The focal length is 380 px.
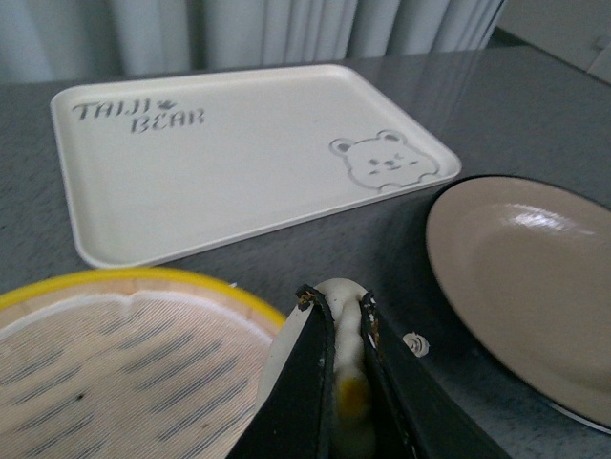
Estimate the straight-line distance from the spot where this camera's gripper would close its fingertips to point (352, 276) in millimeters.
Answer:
199

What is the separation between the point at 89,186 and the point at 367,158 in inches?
10.92

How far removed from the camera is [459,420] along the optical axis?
6.1 cm

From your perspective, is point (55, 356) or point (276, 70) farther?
point (276, 70)

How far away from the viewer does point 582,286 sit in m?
0.312

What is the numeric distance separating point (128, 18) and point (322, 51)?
27.8 centimetres

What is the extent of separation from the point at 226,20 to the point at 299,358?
0.522 m

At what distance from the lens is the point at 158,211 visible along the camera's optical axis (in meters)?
0.318

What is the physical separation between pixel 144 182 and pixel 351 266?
199 mm

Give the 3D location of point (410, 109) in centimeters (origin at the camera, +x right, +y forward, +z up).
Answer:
(14.8, 53.6, 17.7)

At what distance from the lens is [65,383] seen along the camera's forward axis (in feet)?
0.618

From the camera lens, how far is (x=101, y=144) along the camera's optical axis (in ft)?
1.220

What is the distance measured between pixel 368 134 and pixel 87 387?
1.275 feet

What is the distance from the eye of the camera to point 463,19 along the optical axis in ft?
2.265

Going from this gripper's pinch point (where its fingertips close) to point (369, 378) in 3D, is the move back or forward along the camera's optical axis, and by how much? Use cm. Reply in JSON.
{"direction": "back", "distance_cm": 2.1}

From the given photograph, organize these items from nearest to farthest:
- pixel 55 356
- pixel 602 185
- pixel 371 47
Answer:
pixel 55 356
pixel 602 185
pixel 371 47

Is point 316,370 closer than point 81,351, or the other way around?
point 316,370

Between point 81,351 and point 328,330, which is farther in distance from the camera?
point 81,351

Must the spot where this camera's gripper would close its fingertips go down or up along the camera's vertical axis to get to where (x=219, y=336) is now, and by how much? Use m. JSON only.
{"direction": "down", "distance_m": 0.035}

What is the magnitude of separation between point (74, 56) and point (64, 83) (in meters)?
0.034

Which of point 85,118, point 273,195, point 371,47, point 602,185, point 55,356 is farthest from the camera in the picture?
point 371,47

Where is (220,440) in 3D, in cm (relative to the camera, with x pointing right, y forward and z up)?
(-4.1, 18.3, -9.9)

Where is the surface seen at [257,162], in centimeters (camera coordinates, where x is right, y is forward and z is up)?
(-4.9, 38.8, 7.4)

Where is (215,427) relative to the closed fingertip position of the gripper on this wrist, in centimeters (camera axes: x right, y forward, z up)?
(-5.3, 8.5, -7.3)

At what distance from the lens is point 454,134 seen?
0.497 m

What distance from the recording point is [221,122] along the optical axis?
43.7cm

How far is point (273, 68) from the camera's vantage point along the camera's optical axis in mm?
547
